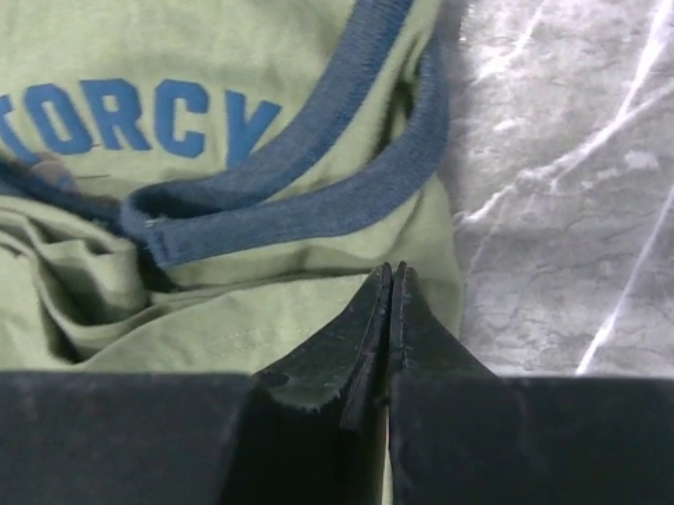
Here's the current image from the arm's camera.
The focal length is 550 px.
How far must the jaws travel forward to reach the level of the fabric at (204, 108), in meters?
0.058 m

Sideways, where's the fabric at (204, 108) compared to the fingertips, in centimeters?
left 6.4 cm

